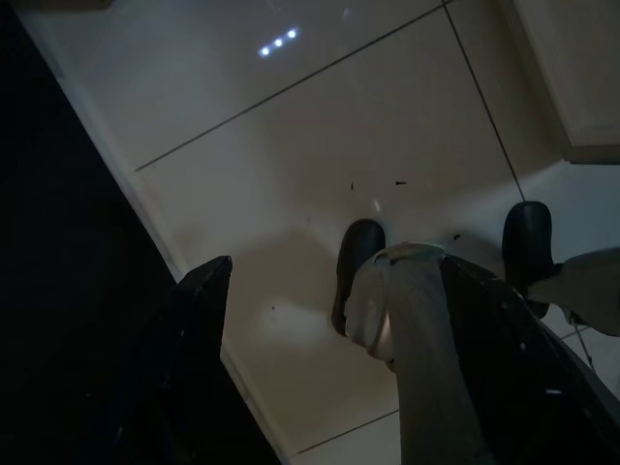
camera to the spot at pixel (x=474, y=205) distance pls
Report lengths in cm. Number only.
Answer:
62.5
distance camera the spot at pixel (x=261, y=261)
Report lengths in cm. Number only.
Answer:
64.8
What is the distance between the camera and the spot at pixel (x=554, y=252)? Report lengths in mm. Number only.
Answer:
629
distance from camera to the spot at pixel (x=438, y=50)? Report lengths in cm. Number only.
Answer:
59.4
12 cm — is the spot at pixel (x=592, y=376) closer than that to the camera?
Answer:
yes
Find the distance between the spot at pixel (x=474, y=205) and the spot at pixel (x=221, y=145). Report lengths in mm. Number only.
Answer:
414
